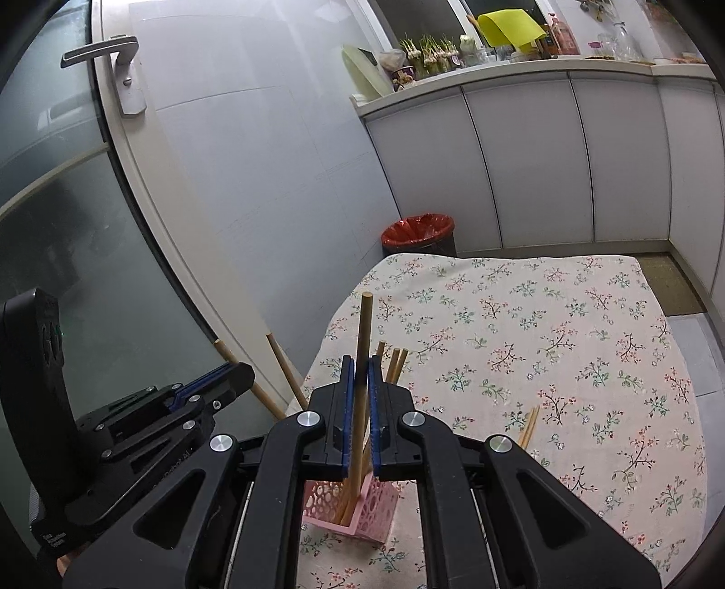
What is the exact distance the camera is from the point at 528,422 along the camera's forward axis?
0.258m

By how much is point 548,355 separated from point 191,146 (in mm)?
694

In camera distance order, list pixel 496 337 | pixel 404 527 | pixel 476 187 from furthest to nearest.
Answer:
pixel 476 187 → pixel 496 337 → pixel 404 527

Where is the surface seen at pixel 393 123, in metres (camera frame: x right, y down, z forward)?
(0.114, -0.632, 0.879)

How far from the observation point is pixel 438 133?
83.5 cm

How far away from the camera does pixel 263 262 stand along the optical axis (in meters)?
0.566

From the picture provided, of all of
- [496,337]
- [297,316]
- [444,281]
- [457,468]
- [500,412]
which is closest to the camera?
[457,468]

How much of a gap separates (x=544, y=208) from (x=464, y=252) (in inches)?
14.96

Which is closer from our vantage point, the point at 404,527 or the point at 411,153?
the point at 404,527

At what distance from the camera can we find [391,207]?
106.1 cm

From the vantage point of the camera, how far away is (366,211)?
91.0 cm

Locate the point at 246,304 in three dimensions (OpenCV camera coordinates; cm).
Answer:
(-17.0, 1.2, 38.6)

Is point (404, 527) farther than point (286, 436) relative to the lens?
Yes

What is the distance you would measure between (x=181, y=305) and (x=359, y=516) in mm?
323

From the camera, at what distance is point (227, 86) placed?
448mm

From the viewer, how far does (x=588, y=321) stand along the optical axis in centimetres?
31.8

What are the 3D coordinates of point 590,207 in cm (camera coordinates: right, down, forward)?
(81.9, -31.7, 71.5)

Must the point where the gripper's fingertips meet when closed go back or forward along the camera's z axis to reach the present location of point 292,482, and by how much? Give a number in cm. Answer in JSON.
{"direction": "back", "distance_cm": 7.7}

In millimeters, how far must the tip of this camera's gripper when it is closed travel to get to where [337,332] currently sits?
379

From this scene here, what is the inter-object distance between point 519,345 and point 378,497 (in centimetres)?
28.1

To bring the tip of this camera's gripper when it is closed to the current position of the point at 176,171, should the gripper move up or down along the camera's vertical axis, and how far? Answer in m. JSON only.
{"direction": "up", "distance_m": 0.202}

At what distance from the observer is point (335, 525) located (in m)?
0.164

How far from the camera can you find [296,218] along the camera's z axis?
0.648 meters

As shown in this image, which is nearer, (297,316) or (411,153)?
(297,316)

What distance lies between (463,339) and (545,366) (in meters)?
0.139

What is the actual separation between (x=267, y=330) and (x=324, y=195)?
462 millimetres

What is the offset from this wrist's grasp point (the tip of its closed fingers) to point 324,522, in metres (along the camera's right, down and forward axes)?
(-0.032, 0.144, 0.038)
